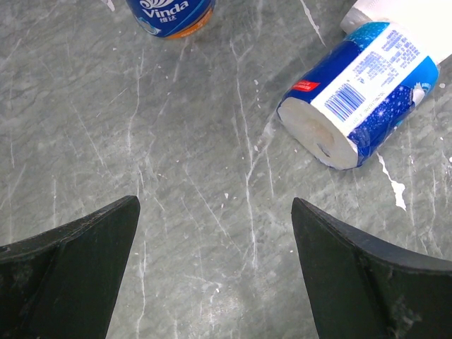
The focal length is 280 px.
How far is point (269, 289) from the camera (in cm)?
32.7
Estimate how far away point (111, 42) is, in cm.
34.3
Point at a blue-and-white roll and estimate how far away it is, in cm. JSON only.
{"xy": [349, 102], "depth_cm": 23.7}
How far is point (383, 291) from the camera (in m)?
0.070
